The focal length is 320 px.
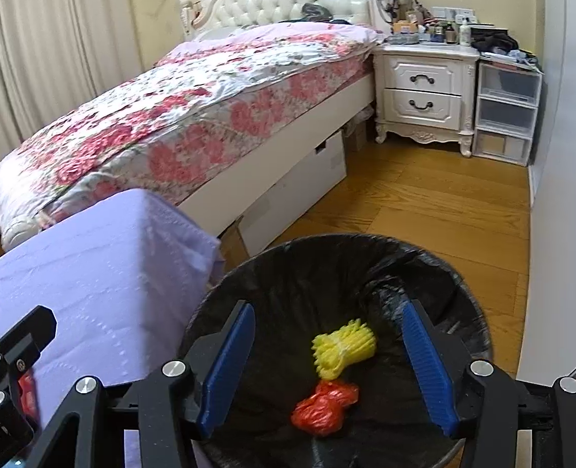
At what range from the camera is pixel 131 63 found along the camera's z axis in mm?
2518

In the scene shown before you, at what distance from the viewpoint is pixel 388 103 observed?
1.488 m

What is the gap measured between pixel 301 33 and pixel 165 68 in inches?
36.09

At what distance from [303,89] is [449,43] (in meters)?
0.914

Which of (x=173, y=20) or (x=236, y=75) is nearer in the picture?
(x=236, y=75)

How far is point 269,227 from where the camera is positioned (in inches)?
45.83

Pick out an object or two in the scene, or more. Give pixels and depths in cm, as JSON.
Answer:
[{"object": "black-lined bin", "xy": [344, 252], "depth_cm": 34.4}, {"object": "orange-red wad", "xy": [326, 408], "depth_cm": 27.7}]

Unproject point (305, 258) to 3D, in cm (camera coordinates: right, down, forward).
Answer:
(2.0, 2.7, 35.0)

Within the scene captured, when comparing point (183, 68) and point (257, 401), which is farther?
point (183, 68)

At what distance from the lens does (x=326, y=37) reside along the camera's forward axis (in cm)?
119.7

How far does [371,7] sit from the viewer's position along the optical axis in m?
1.476

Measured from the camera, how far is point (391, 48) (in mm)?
1281

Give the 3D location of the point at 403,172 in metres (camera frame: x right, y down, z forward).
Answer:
(0.543, -0.292, 1.405)

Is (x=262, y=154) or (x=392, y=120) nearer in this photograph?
(x=262, y=154)

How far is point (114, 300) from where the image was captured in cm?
22.4

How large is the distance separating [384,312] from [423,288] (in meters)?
0.048

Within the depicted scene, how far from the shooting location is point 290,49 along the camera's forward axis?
3.591ft

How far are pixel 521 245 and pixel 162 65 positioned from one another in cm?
247.8
